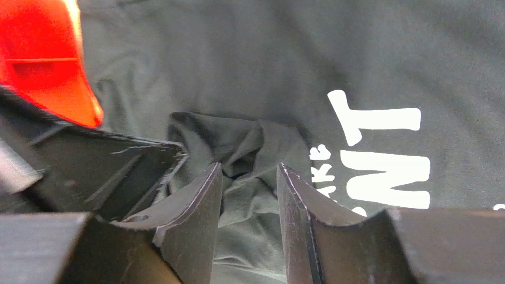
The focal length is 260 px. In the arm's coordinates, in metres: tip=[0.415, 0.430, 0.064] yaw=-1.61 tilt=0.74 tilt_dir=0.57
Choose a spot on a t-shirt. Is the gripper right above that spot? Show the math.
T-shirt: at (348, 89)
Going straight down, the gripper lands at: (269, 154)
Error right in the image ≈ 0.046 m
Error up in the image ≈ 0.045 m
Image right, in the arm's axes = (cos(yaw), sin(yaw)) = (cos(-1.61), sin(-1.61)) = (-0.039, -0.999)
Image up, in the arm's axes = (-sin(yaw), cos(yaw)) = (0.999, -0.039)
Move = error right × image right + error up × image up = 0.046 × (-0.039, -0.999) + 0.045 × (0.999, -0.039) = (0.043, -0.048) m
Goal = tip + move = (0.415, 0.430) + (0.043, -0.048) = (0.458, 0.382) m
Length of the move = √(0.043² + (-0.048)²) = 0.064 m
Lined up (within 0.02 m)? 0.064 ≥ 0.02, so no
